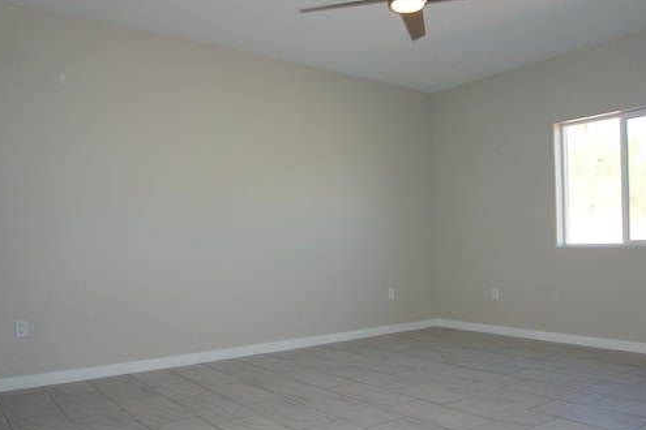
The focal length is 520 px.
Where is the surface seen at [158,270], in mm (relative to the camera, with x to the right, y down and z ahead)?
(-1341, 459, 4324)

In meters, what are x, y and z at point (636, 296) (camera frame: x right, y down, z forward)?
(2.74, 0.71, 4.32)

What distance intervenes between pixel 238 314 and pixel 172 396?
1.34 m

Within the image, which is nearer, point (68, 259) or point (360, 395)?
point (360, 395)

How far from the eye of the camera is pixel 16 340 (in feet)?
12.2

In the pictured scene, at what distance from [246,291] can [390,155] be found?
2.34 m

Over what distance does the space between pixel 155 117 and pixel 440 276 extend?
363 centimetres

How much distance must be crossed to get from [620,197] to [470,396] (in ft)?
8.63

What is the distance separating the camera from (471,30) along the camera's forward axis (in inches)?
172

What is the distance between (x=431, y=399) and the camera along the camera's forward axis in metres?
3.17

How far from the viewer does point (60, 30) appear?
407 cm

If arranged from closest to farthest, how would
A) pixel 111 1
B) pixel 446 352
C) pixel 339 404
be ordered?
pixel 339 404
pixel 111 1
pixel 446 352

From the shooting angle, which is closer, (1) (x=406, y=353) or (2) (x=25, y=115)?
(2) (x=25, y=115)

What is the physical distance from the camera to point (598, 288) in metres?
4.60

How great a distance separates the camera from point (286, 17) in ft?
13.6

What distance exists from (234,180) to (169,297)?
3.87 feet

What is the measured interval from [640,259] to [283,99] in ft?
11.7

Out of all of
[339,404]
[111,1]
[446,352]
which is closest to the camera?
[339,404]

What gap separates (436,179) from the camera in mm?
6270

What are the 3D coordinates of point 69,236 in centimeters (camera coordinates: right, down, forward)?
(-188, 17, 398)

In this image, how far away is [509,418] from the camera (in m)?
2.74

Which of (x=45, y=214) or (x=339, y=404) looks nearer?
(x=339, y=404)

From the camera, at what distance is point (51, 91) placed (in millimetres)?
4004
